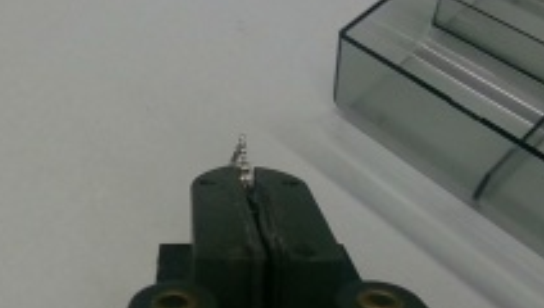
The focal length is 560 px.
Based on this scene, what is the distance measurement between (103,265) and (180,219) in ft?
0.105

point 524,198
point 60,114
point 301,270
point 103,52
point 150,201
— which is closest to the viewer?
point 301,270

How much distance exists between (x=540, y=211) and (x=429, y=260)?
3.6 centimetres

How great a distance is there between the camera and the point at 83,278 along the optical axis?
0.611 feet

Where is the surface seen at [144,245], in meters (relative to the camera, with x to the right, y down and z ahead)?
(-0.045, 0.032, 0.194)

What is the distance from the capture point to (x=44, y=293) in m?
0.183

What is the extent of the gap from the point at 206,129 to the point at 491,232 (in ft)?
0.359

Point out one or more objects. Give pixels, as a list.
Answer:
- small metal screw [242, 157]

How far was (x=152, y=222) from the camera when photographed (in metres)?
0.200

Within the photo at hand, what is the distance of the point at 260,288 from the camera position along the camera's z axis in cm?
8.0

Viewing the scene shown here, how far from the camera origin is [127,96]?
236mm

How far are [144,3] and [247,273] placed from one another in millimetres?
221

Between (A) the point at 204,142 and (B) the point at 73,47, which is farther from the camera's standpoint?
(B) the point at 73,47

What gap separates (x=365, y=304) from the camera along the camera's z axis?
0.073 metres

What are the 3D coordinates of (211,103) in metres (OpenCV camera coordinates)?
(-0.026, -0.021, 0.233)

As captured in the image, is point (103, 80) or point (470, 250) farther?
point (103, 80)

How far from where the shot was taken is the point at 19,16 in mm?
268

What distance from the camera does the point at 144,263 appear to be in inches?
7.47
